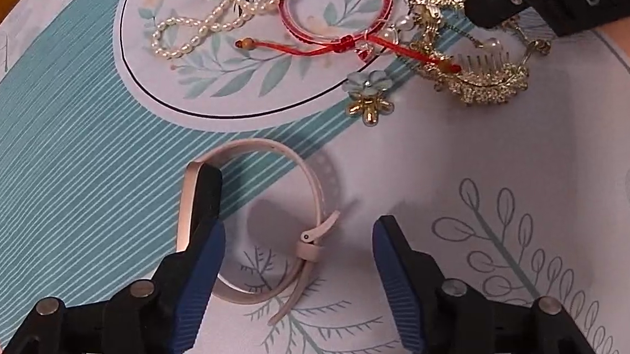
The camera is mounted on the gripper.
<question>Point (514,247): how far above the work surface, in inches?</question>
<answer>0.0 inches.</answer>
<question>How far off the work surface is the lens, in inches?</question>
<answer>5.5 inches.</answer>
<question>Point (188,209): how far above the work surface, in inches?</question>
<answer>0.9 inches.</answer>
